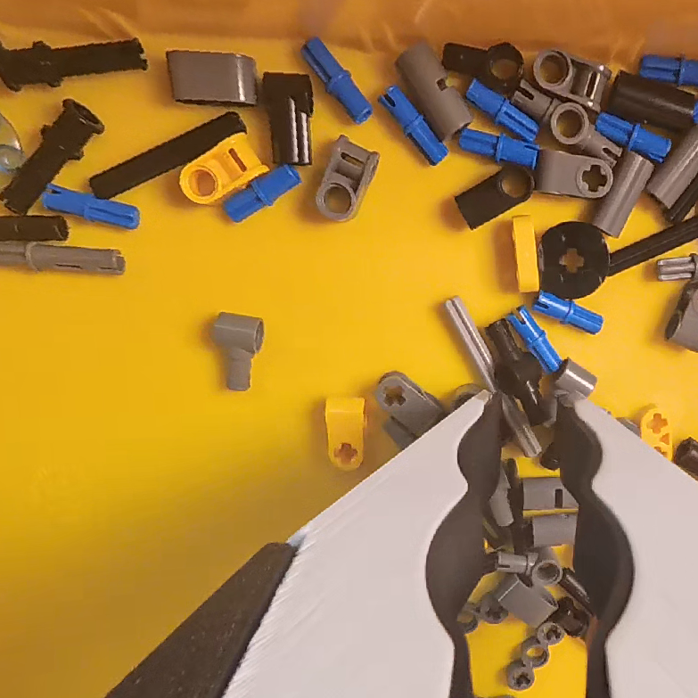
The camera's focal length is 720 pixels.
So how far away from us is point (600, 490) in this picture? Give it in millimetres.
97
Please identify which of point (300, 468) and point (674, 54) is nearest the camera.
point (674, 54)
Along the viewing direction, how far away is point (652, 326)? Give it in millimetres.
153
